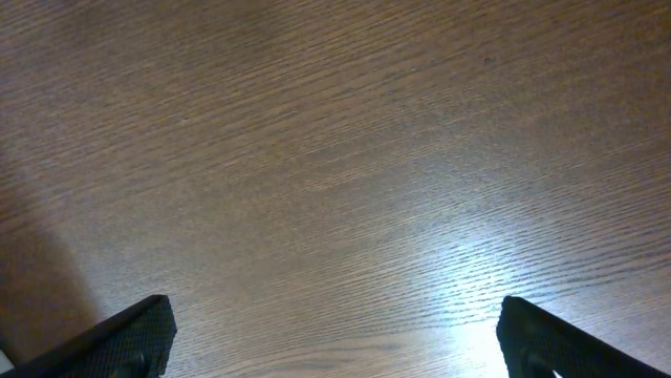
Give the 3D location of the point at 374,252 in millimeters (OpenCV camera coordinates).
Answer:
(28, 43, 228)

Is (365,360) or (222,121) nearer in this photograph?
(222,121)

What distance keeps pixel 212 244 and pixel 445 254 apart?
6.14 inches

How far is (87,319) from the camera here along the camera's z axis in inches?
9.48

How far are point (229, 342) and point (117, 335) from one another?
0.20m

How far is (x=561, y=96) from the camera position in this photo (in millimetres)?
201

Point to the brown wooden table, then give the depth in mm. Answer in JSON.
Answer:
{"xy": [314, 158], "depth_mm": 210}

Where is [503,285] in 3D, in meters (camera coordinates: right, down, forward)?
(0.120, 0.068, 0.236)

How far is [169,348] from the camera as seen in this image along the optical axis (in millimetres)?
94

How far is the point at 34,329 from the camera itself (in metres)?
0.24

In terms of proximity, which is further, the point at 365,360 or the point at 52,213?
the point at 365,360

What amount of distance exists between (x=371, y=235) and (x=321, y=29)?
0.423 ft

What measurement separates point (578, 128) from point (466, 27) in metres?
0.09

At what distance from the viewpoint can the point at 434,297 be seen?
23.9cm

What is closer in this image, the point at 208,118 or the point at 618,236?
the point at 208,118

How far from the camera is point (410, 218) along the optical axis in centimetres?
22.2

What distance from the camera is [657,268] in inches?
9.21

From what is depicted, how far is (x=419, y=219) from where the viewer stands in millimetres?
222
